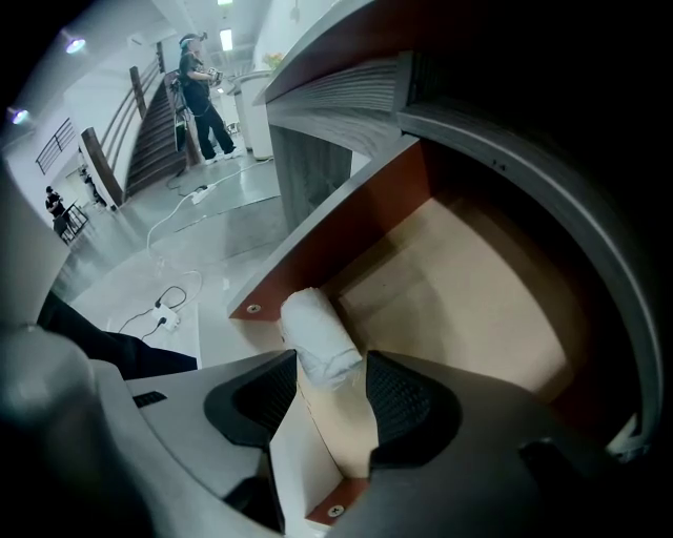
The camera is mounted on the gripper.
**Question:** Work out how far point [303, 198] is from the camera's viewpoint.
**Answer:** roughly 68.9cm

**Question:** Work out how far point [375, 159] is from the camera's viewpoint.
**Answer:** roughly 7.6cm

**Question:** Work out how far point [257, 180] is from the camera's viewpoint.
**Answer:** roughly 86.1cm

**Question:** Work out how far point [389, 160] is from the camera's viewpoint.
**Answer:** roughly 7.1cm

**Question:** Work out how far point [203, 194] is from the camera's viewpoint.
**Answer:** roughly 72.8cm

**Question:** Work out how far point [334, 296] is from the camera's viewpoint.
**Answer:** roughly 12.7cm

